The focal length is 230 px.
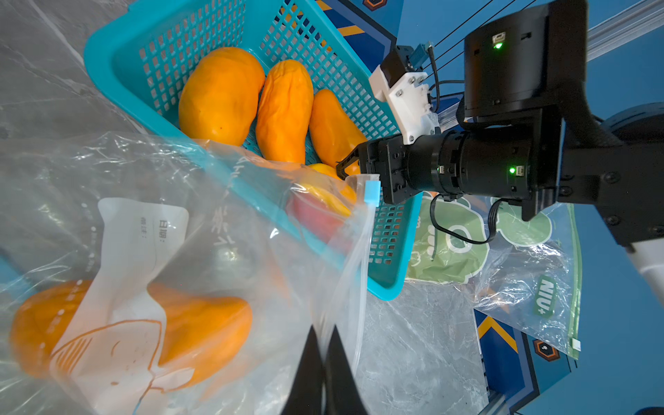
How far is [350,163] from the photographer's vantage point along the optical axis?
28.7cm

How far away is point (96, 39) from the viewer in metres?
0.16

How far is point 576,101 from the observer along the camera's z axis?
140 millimetres

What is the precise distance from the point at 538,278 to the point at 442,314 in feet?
0.62

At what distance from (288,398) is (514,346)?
2.530ft

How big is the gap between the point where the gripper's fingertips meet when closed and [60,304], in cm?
17.5

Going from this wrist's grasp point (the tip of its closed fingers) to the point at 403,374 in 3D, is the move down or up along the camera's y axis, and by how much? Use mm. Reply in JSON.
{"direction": "down", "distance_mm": 227}

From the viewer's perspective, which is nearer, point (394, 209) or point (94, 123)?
point (94, 123)

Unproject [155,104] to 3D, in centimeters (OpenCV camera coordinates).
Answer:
(-17.0, -9.3, 23.4)

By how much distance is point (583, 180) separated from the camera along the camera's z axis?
5.58 inches

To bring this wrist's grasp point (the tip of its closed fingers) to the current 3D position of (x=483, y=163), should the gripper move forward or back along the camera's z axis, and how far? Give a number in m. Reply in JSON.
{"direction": "forward", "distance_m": 0.089}

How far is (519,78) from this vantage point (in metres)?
0.15

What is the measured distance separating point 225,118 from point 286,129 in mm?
84

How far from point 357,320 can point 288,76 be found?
28.6 cm

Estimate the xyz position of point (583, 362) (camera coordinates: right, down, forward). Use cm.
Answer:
(54.4, 31.4, 48.9)

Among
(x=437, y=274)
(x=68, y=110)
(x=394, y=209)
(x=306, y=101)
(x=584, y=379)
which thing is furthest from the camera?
(x=584, y=379)

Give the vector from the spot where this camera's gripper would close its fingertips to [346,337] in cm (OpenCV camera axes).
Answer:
(0.9, 0.3, 0.4)

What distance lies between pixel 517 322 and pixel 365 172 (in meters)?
0.37

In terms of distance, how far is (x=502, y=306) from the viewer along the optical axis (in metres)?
0.39

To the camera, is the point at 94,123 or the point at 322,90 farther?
the point at 322,90

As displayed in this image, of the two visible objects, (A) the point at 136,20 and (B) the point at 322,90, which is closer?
(A) the point at 136,20

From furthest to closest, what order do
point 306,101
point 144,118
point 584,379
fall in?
1. point 584,379
2. point 306,101
3. point 144,118

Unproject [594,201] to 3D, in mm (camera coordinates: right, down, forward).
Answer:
(163, -1, 140)

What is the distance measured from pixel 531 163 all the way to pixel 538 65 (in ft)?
0.19

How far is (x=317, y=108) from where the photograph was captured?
1.147ft

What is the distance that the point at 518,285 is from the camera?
0.39 meters

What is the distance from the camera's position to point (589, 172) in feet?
0.46
